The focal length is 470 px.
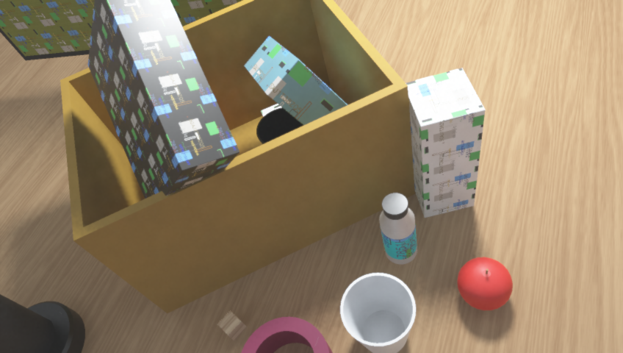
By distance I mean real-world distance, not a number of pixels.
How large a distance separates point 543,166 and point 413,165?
0.197m

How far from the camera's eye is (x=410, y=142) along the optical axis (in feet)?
1.976

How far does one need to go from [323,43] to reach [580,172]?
433 mm

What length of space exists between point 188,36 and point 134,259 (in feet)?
1.110

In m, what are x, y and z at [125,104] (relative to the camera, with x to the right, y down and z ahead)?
(-0.207, -0.080, 0.521)

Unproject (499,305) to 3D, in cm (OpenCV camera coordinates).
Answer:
(22.1, 15.1, 54.8)

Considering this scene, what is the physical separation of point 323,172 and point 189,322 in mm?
290

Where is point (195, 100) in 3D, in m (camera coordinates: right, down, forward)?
(-0.116, -0.076, 0.468)

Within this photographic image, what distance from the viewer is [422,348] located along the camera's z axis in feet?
1.867

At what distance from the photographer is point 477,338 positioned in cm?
56.2

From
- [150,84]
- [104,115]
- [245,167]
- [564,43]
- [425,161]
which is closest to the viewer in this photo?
[150,84]

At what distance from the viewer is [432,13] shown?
935 millimetres

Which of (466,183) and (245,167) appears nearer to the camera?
(245,167)

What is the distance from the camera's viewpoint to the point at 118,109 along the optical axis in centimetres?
54.9

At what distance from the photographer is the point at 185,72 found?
1.552 ft

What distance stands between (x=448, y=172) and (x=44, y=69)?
999 mm

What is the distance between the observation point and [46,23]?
0.881 metres

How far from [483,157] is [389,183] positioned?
0.550 feet

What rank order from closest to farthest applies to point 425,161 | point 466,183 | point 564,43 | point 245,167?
point 245,167 < point 425,161 < point 466,183 < point 564,43

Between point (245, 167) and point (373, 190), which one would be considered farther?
point (373, 190)

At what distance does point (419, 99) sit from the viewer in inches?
21.24

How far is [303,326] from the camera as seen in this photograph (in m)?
0.567
